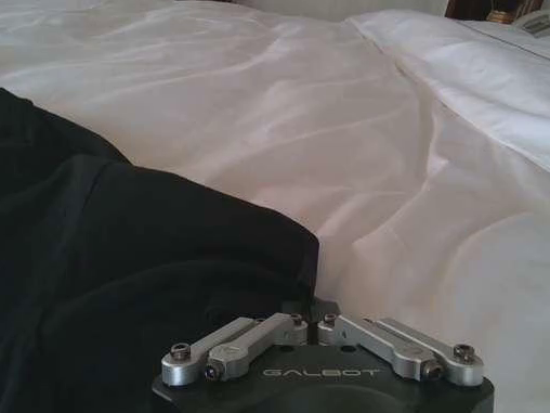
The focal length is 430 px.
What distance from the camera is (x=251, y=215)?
0.245m

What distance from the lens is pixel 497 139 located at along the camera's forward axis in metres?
0.496

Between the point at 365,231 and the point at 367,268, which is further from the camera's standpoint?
the point at 365,231

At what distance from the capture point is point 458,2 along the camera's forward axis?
2.905m

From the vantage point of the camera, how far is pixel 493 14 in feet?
6.331

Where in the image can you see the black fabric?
[106, 263]

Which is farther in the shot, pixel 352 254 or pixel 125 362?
pixel 352 254

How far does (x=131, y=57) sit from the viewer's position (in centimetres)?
59.2

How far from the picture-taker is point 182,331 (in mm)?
196

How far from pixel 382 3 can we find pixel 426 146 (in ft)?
9.768

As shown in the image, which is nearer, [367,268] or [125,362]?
[125,362]

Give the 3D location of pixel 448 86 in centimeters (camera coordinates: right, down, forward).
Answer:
(27.8, -19.2, 67.0)

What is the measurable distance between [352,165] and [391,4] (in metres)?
3.107

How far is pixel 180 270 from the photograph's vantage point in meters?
0.209

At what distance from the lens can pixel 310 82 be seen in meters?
0.582

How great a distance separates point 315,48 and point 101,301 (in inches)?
26.48

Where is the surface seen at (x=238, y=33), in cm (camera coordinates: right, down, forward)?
(-7.4, -35.3, 86.7)

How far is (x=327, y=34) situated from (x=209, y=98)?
0.565 m
